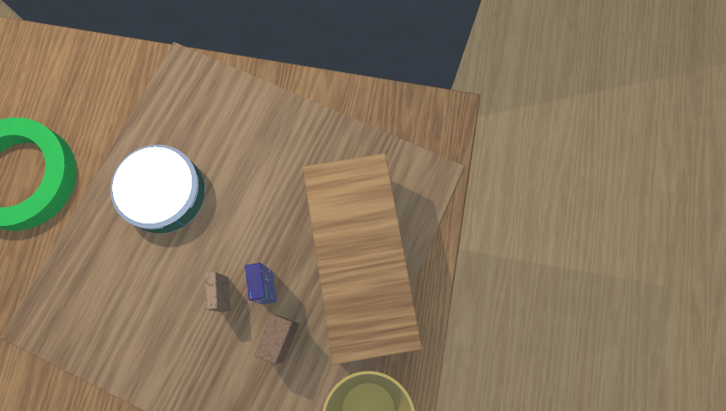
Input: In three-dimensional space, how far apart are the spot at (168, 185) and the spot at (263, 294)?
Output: ~15.2 centimeters
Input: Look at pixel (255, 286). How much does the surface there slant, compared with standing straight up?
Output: ~90 deg
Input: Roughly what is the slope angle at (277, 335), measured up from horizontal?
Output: ~0 deg
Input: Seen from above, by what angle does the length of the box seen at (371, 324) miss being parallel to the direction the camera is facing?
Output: ~8 deg
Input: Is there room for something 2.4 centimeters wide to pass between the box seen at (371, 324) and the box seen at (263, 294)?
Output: yep
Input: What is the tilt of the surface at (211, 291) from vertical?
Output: ~90 deg
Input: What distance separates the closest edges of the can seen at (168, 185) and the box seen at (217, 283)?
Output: ~6.4 centimeters
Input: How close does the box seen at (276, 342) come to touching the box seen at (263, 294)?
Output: ~1.4 centimeters
